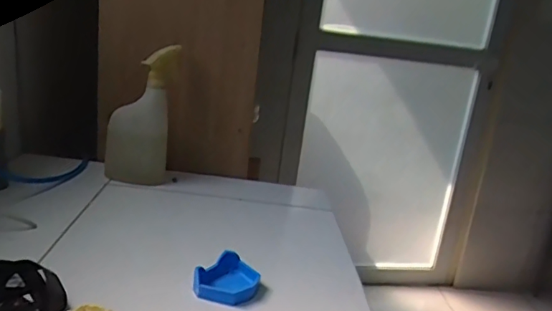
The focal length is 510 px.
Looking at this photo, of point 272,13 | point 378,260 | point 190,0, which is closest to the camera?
point 190,0

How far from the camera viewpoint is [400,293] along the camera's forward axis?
2.053 m

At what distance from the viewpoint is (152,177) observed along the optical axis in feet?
2.893

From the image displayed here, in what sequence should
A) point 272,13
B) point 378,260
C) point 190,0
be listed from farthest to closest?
point 378,260, point 272,13, point 190,0

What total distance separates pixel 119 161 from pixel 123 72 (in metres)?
0.160

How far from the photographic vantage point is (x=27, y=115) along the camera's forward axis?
0.898 metres

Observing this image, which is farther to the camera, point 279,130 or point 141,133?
point 279,130

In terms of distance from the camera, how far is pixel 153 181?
0.885 m

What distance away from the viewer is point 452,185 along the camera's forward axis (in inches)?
74.70

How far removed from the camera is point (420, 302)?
201.0cm

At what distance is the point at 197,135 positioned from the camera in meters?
0.947

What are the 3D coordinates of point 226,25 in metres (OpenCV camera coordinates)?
(-0.085, -0.221, 0.861)

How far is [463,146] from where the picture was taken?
5.743 ft

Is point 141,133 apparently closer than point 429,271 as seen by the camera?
Yes

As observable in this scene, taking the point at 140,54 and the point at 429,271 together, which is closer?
the point at 140,54

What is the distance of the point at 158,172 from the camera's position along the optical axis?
0.882 meters

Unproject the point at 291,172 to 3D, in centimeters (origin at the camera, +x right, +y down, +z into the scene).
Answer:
(5.3, 5.8, 173.5)

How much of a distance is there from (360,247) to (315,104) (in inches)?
24.84

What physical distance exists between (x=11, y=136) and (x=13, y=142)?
1.2cm

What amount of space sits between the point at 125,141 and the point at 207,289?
0.378 meters

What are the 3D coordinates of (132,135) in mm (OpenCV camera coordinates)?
(-242, -34, 853)

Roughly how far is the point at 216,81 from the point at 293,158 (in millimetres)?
854

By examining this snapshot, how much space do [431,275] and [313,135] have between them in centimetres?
81.4
